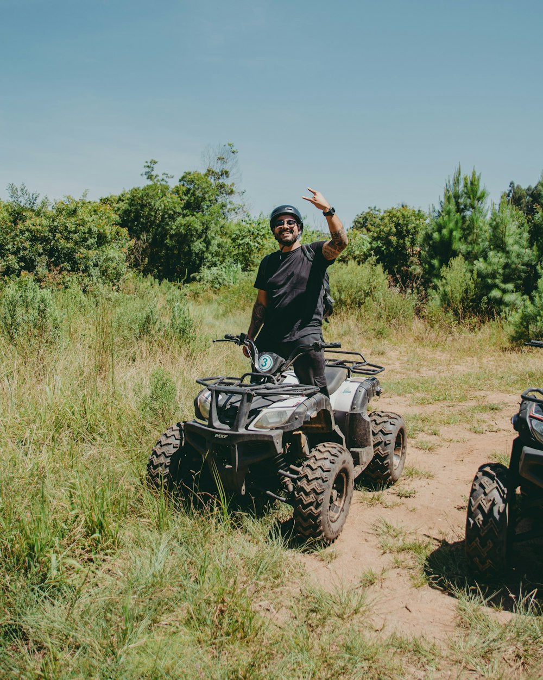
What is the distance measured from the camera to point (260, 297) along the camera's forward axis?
4078 mm

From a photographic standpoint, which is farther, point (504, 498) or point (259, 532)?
point (259, 532)

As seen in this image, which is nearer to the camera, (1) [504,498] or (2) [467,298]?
(1) [504,498]

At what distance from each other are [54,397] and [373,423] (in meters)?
2.78

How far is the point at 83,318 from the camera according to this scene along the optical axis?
629 cm

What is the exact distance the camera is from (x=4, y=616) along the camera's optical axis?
92.1 inches

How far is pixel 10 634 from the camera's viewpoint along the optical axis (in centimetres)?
226

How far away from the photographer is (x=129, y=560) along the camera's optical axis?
9.23ft

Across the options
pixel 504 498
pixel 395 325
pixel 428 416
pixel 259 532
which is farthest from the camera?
pixel 395 325

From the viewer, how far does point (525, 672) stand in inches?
83.6

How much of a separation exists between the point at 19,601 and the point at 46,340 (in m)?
3.73

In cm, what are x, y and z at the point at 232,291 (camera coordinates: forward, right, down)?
(1457, -111, -138)

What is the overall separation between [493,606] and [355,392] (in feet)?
5.90

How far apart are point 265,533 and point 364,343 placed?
325 inches

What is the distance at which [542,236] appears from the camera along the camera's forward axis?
11836 mm

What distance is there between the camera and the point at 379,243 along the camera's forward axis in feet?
52.4

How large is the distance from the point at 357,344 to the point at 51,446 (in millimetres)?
8008

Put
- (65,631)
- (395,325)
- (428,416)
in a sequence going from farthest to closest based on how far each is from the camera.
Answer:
(395,325), (428,416), (65,631)

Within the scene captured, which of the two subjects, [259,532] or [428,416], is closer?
[259,532]

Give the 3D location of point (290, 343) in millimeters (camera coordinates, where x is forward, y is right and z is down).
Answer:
(3699, 138, 27)

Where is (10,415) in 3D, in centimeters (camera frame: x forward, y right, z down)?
(421, -214, 62)

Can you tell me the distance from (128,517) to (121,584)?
0.68 metres

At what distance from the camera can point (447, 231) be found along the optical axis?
1364 centimetres
